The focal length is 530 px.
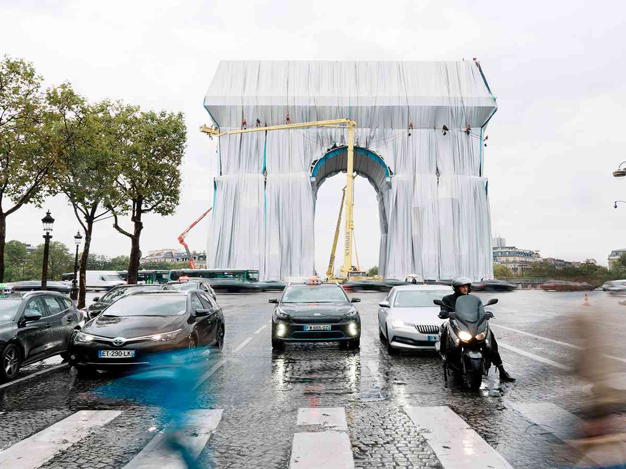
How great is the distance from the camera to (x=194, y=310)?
9.72 meters

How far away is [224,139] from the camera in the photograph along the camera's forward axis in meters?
51.1

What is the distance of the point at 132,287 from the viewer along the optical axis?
17526mm

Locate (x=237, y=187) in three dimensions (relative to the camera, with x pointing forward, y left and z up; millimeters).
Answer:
(50022, 6974, 4336)

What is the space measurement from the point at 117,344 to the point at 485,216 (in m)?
45.7

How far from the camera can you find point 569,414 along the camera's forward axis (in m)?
5.57

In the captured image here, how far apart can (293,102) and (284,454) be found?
159ft

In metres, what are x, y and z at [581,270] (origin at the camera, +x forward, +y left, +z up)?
(3.72, -1.95, -0.26)

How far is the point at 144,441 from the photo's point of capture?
505 centimetres

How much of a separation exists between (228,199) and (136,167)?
49.8 ft

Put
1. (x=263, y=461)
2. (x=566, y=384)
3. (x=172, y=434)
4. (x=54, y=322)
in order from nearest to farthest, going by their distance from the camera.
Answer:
(x=172, y=434)
(x=263, y=461)
(x=566, y=384)
(x=54, y=322)

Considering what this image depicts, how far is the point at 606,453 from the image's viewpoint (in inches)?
109

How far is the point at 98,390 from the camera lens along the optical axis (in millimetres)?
7812

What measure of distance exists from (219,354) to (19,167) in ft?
60.4

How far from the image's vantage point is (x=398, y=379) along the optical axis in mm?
7868

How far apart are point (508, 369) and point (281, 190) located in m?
42.6

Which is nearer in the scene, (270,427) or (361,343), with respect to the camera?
(270,427)

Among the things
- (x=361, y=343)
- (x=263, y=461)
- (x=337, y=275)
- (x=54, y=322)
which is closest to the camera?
(x=263, y=461)

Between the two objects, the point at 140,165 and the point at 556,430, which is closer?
the point at 556,430

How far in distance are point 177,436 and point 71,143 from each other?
815 inches

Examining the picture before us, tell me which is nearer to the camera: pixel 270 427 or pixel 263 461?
pixel 263 461

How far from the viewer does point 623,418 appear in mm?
5405

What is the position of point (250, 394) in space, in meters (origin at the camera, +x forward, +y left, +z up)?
(7.00, 0.81, -2.09)
